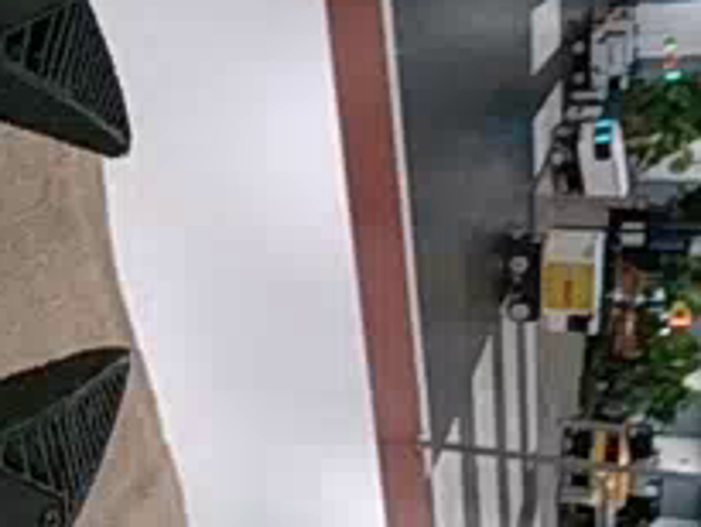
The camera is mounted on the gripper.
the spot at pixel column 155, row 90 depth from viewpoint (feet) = 1.2
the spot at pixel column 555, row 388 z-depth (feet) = 26.6
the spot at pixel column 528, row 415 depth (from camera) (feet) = 21.6
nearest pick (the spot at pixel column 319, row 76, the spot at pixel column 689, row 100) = spot at pixel column 319, row 76
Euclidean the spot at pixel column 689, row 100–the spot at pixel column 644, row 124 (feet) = 2.2
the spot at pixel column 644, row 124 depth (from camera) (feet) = 27.7
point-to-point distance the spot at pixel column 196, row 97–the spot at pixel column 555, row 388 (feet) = 26.9
